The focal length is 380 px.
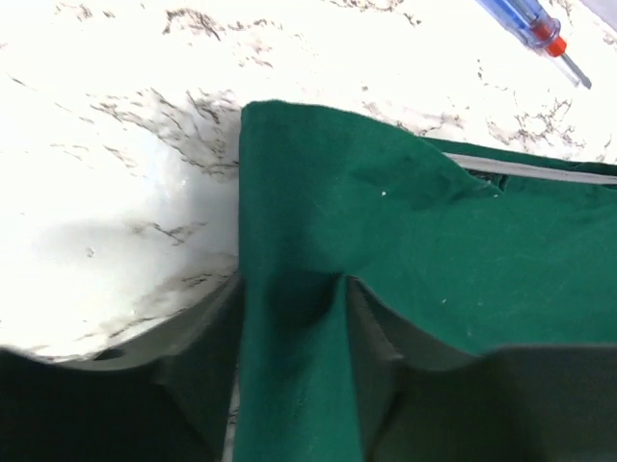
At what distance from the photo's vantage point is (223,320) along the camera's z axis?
0.364 ft

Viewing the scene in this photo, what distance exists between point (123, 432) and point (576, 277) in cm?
36.1

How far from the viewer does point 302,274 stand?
174 mm

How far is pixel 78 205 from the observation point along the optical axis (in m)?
0.159

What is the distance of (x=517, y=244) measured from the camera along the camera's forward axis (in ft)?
0.941

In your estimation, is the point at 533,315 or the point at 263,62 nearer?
the point at 263,62

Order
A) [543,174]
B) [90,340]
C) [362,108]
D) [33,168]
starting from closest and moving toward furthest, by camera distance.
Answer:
[33,168], [90,340], [362,108], [543,174]

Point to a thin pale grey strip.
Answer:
(540, 168)

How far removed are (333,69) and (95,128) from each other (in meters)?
0.126

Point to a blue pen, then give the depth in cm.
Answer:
(525, 19), 27.5 cm

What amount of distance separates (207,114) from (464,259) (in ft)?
0.646

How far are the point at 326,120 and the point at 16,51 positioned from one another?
0.394ft

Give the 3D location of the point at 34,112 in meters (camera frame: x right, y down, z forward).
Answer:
(-0.108, -0.048, 0.145)

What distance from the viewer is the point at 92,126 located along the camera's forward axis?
0.513 ft

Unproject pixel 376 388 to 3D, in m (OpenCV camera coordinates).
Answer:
(0.014, 0.033, 0.080)

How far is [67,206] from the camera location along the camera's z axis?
15.7 centimetres

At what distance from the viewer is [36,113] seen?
0.146 m

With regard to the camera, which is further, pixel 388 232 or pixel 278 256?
pixel 388 232

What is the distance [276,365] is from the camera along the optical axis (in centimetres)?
17.6
